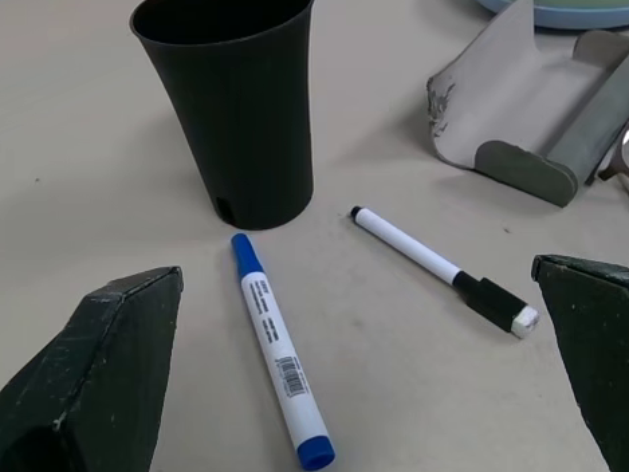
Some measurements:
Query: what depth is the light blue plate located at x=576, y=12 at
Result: 0.349 m
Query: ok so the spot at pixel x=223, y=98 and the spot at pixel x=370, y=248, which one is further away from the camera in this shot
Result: The spot at pixel x=370, y=248
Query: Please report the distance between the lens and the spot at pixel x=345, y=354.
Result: 0.209 m
